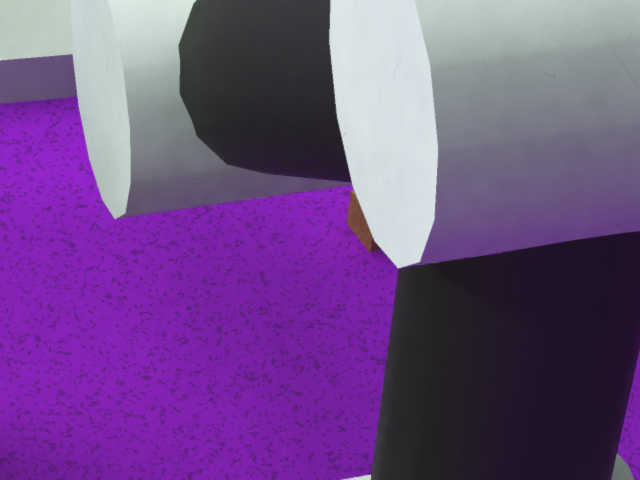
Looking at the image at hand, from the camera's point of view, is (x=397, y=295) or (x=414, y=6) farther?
(x=397, y=295)

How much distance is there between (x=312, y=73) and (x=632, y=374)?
0.13m

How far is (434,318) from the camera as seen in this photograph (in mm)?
812

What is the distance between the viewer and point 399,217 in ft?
2.51

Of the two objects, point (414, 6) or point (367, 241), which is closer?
point (414, 6)

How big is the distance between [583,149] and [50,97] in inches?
24.97

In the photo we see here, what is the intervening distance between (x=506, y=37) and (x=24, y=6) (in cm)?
68.1

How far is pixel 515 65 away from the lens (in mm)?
727

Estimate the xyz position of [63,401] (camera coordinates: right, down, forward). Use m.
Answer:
(-0.107, 0.067, 1.216)

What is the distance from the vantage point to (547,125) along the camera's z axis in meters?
0.73

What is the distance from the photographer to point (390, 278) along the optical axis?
128.1cm

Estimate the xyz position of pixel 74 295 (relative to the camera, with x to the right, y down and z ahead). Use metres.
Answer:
(-0.106, 0.024, 1.258)

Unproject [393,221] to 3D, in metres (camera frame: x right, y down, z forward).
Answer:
(0.019, -0.005, 0.772)

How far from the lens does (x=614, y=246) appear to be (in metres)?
0.78

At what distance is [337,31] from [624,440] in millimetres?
468

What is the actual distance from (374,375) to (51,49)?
24.0cm

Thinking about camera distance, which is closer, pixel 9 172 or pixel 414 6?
pixel 414 6

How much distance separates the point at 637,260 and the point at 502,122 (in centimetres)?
8.6

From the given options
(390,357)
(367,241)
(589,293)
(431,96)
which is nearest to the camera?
(431,96)

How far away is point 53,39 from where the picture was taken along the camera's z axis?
4.479 ft

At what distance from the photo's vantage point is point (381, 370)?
1.24m

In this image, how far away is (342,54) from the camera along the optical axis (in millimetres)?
797

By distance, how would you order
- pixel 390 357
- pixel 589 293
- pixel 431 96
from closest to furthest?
pixel 431 96, pixel 589 293, pixel 390 357
